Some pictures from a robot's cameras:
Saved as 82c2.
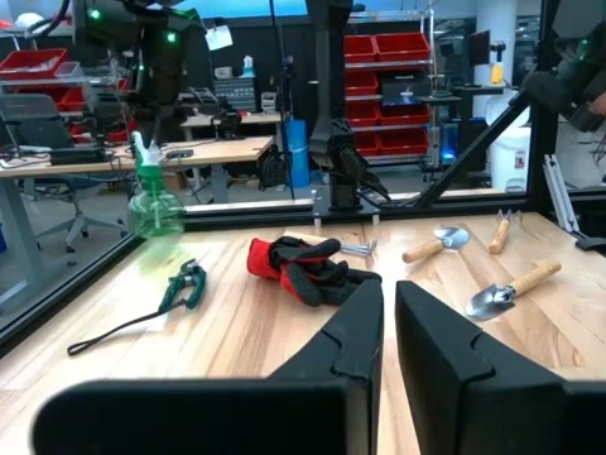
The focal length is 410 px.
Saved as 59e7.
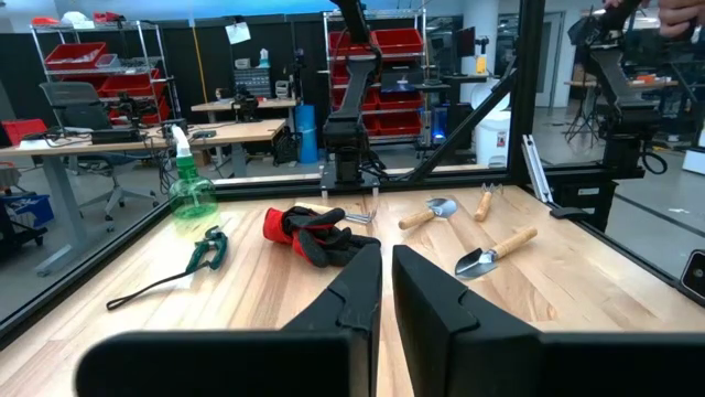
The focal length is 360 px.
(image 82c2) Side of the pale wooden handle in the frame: right.
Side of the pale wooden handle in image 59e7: right.
